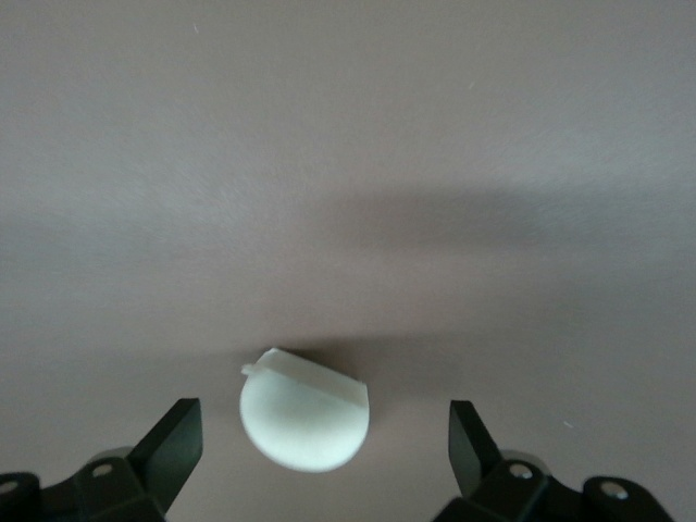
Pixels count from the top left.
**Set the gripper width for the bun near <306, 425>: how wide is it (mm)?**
64 mm

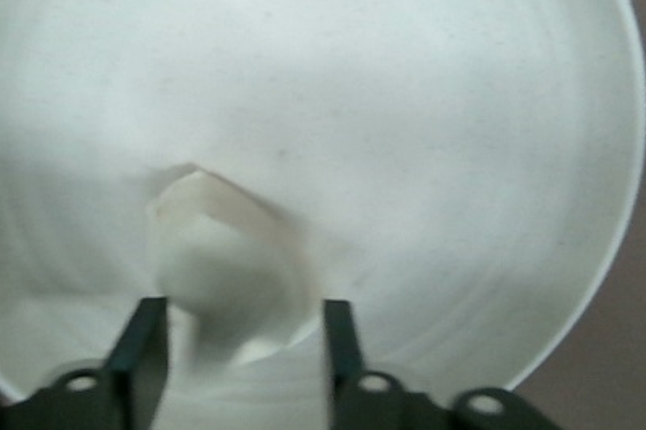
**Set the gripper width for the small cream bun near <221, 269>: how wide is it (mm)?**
44 mm

